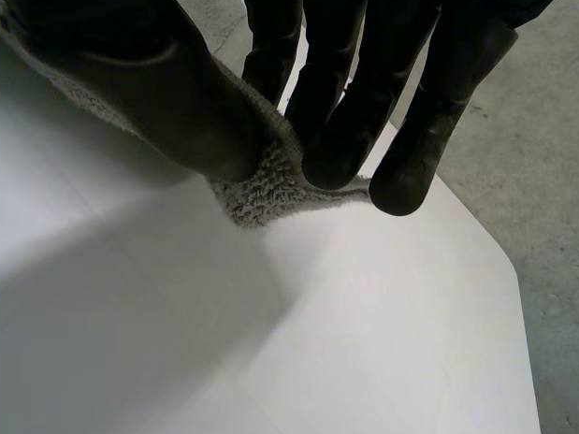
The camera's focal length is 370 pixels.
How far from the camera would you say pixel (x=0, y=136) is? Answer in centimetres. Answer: 15.7 centimetres
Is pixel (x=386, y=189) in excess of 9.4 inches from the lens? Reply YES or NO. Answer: NO
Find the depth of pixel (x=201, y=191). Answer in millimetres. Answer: 220 millimetres
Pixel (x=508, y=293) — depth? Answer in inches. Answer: 19.6 inches
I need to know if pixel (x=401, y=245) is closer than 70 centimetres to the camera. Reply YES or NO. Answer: YES
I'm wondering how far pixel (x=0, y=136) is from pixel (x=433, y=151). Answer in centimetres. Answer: 17.7 centimetres
